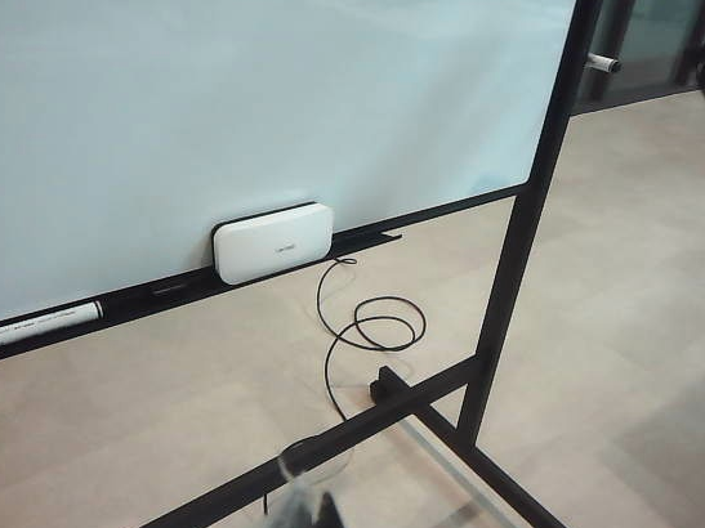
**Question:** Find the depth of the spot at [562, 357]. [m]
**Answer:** 1.6 metres

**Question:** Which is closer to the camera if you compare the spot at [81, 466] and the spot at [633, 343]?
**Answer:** the spot at [81, 466]

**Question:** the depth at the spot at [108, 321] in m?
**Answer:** 0.5 metres

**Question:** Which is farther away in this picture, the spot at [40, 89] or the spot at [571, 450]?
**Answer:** the spot at [571, 450]

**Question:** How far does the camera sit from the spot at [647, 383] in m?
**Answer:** 1.5 metres

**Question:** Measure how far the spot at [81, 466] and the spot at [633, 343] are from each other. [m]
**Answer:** 1.4 metres

